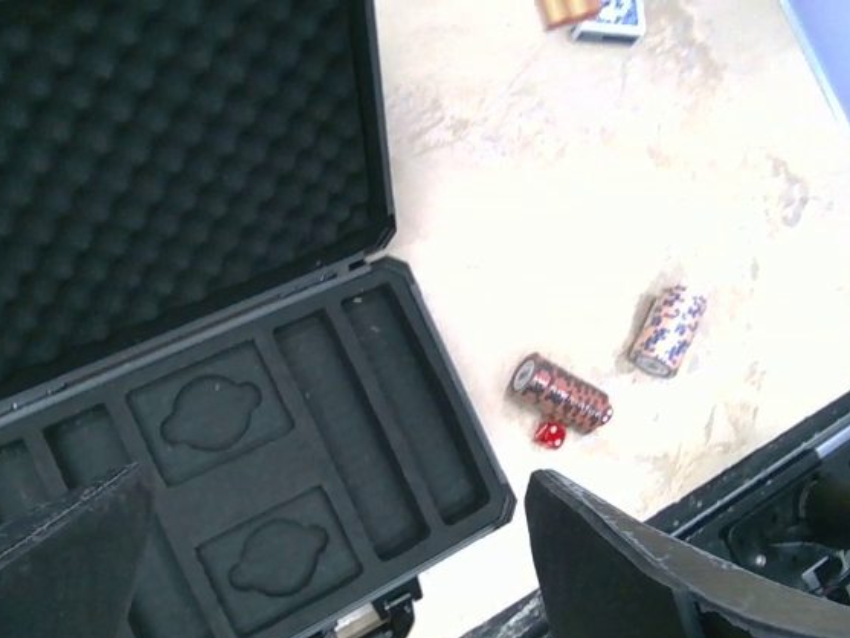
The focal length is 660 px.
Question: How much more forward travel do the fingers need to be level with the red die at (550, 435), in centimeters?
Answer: About 23.2 cm along the axis.

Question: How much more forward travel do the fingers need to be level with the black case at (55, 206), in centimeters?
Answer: About 22.8 cm along the axis.

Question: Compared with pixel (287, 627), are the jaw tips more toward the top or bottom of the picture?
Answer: The jaw tips are closer to the top edge than pixel (287, 627).

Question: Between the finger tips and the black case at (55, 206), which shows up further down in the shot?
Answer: In the shot, the finger tips appear further down.

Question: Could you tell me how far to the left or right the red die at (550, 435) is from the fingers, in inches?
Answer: Roughly 5.9 in right for the red die at (550, 435).

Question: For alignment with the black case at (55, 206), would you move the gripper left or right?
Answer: Going by the photo, left.

